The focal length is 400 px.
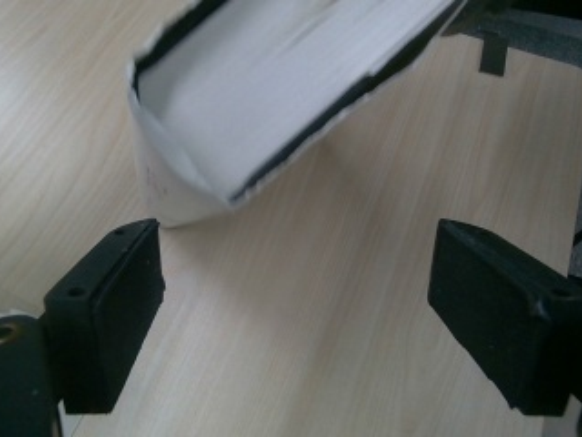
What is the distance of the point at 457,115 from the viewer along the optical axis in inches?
13.45

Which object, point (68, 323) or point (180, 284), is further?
point (180, 284)

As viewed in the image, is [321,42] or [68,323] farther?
[321,42]

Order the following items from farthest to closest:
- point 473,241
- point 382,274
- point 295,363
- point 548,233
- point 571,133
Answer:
point 571,133, point 548,233, point 382,274, point 295,363, point 473,241

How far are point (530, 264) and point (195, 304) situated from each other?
22.2 cm

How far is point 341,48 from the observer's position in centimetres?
14.1

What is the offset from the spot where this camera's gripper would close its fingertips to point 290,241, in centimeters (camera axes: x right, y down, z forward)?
(-0.1, 0.9, 17.2)

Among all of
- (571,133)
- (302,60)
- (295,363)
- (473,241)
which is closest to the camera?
(473,241)

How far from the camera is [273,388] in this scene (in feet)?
0.804

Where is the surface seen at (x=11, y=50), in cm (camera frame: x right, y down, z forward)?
(-26.4, -15.9, 34.8)

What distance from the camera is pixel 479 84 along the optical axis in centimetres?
35.7

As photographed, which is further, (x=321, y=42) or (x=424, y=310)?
(x=424, y=310)

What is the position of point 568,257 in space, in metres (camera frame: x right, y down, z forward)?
(0.196, 0.028, 0.296)

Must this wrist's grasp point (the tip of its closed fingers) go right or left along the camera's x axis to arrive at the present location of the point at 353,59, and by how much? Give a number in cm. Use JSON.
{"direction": "right", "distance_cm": 2.2}

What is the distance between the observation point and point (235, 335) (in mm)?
257

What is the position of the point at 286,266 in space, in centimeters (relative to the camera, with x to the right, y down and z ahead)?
(-0.4, 3.4, 27.8)

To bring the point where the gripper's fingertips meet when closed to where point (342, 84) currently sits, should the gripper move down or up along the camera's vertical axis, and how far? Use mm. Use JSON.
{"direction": "up", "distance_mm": 54}

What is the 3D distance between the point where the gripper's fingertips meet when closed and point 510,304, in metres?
0.057

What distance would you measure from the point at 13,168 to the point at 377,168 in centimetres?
29.0

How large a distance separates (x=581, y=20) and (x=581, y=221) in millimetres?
676

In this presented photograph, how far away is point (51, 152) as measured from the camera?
12.03 inches

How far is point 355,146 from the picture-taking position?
1.060 ft

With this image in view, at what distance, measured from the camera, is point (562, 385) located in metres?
0.069

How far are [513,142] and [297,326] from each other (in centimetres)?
23.1

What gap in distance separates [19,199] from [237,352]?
0.206 m

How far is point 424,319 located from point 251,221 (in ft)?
0.445

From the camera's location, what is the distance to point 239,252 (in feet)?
0.922
